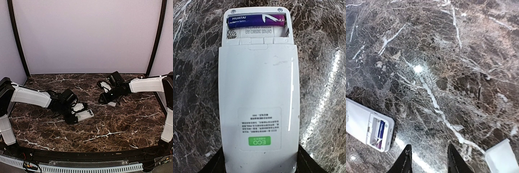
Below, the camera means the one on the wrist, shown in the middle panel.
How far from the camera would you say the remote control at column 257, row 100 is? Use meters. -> 0.078
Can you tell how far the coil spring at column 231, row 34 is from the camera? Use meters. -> 0.084
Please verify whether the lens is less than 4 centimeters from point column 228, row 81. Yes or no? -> No.
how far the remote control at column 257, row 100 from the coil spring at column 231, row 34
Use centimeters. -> 5.2
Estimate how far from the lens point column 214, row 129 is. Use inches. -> 3.9
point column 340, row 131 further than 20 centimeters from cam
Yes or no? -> No.
